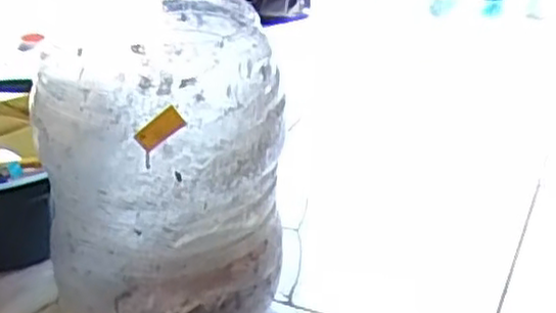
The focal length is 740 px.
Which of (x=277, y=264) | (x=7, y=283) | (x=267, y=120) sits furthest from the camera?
(x=7, y=283)

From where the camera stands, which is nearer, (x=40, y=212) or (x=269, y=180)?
(x=269, y=180)

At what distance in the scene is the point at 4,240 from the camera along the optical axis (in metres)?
0.867

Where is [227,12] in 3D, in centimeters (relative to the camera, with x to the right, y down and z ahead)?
(-5.2, -14.7, 76.2)

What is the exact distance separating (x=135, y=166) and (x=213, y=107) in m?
0.081

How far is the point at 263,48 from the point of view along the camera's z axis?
667 millimetres

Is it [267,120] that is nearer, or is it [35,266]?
[267,120]

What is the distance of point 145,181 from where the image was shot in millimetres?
617

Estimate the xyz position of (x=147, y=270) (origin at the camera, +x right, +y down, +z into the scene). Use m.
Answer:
(-0.120, 0.105, 0.669)

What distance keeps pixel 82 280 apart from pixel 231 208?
0.534 ft

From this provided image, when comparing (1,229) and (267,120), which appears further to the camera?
(1,229)

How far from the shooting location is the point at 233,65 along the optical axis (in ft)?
2.064

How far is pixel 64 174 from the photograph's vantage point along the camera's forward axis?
0.651 metres

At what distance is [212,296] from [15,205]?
0.288 metres

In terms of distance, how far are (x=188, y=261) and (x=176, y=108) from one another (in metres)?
0.151

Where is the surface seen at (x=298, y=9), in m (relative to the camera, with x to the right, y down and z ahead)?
(0.051, -0.366, 1.869)

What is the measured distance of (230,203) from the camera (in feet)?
2.189

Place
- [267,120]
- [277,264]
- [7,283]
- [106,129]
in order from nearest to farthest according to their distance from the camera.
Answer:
[106,129], [267,120], [277,264], [7,283]

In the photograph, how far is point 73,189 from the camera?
65.3 centimetres

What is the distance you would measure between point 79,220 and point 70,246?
0.042 metres

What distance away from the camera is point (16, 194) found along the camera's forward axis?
82.2 centimetres

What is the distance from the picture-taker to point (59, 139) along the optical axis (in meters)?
0.627

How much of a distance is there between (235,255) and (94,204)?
0.148 m
